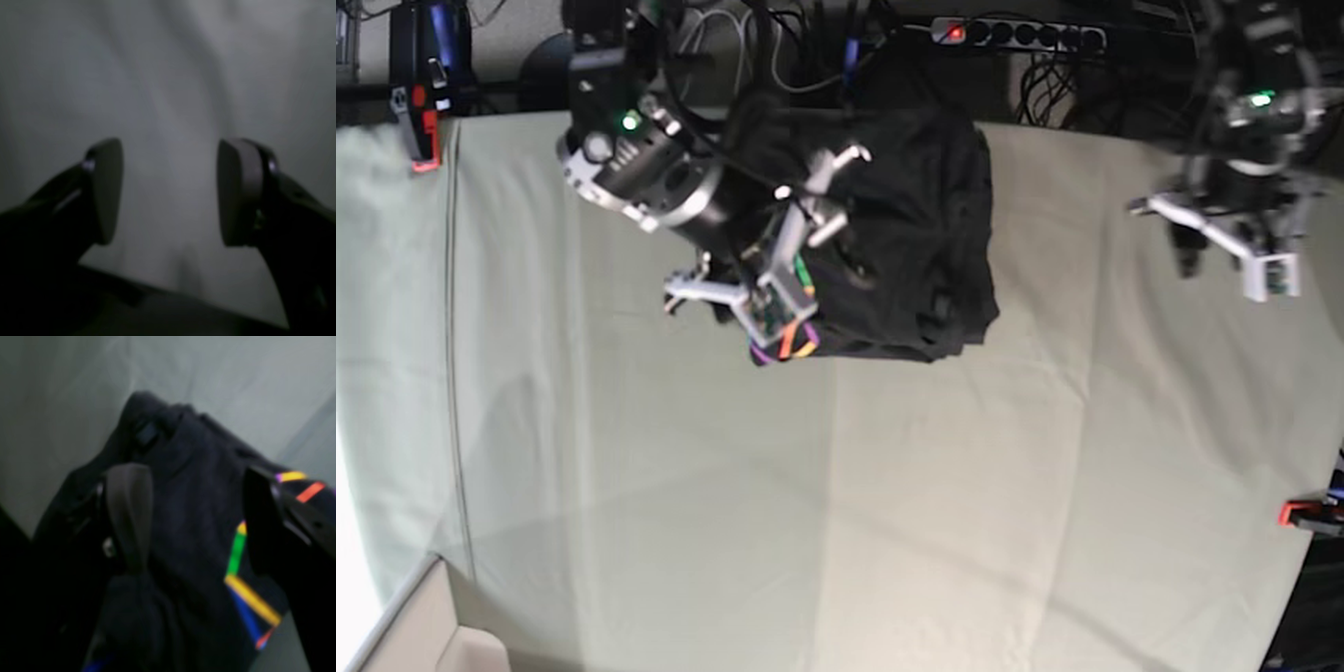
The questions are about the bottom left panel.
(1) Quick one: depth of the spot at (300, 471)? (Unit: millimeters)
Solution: 224
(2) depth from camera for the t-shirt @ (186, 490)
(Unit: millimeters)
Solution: 184
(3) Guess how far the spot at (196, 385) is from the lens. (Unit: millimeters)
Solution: 266
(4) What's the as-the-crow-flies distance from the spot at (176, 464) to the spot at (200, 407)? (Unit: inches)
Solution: 4.0
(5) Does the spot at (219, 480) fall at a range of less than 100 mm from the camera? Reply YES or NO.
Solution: NO
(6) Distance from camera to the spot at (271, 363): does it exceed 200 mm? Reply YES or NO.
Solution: YES
